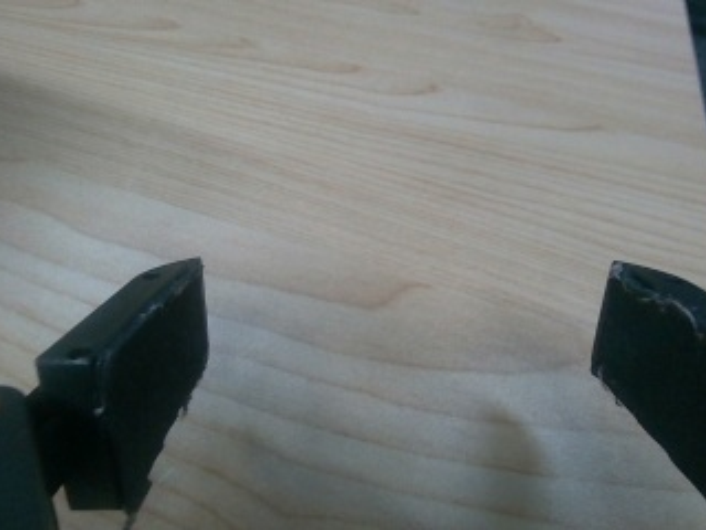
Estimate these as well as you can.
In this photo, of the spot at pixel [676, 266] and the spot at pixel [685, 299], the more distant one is the spot at pixel [676, 266].
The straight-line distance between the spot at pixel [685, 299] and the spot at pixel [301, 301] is 3 inches.
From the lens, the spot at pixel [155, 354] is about 3 inches away.
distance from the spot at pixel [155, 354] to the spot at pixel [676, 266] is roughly 6 inches
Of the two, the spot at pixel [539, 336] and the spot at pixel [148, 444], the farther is the spot at pixel [539, 336].
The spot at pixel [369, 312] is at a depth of 5 inches.
